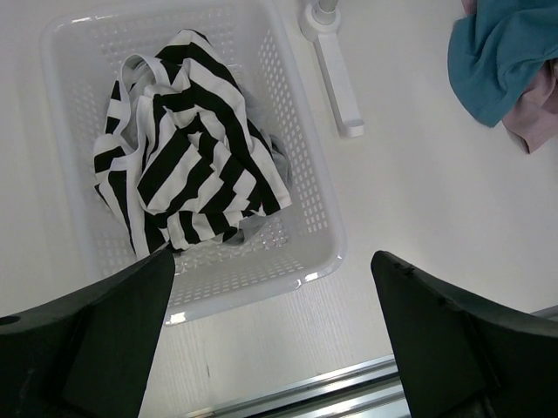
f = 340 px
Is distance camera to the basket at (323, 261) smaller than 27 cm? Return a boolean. False
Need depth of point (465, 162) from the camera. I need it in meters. About 0.507 m.
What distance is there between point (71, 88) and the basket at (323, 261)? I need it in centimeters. About 33.6 cm.
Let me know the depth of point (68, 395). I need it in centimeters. About 7.4 cm.
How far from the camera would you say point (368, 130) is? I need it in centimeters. About 49.7 cm.
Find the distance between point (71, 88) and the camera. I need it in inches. About 14.7 in.
